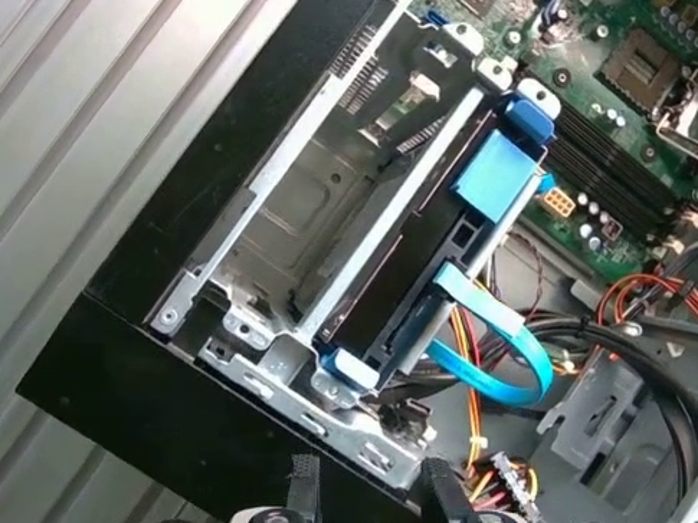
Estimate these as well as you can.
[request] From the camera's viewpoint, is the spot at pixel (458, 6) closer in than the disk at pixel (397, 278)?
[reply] no
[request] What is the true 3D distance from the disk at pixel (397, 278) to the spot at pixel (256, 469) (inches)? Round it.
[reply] 3 in
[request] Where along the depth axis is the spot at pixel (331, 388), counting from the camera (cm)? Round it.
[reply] 19 cm
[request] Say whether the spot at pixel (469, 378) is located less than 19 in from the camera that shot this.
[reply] yes
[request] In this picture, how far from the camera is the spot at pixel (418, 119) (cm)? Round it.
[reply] 26 cm
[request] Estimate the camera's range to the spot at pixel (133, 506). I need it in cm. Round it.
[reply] 33 cm
